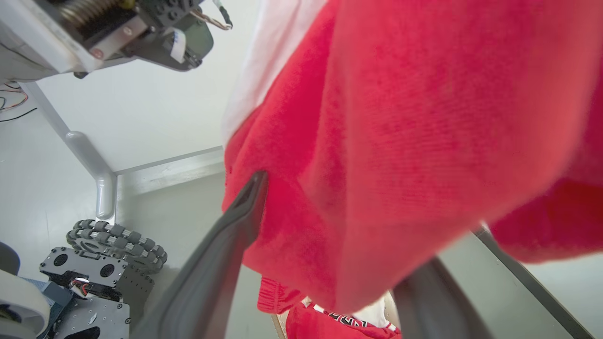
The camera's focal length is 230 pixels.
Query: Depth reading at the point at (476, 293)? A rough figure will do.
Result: I'd say 65 cm.
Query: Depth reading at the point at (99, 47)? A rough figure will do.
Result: I'd say 9 cm.
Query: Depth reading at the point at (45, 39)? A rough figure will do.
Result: I'd say 8 cm.
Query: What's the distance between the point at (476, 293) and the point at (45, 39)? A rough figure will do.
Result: Straight line: 90 cm.
